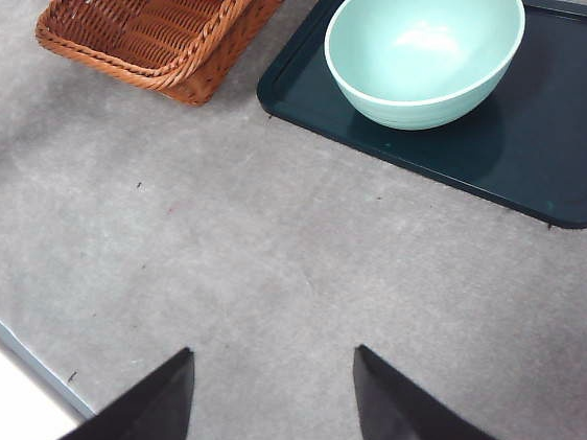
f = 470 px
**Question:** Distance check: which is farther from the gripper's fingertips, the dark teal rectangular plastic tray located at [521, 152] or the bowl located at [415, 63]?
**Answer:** bowl

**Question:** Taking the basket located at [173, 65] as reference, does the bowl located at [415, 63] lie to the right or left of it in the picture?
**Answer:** right

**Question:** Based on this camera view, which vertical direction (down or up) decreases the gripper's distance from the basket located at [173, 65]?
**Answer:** up

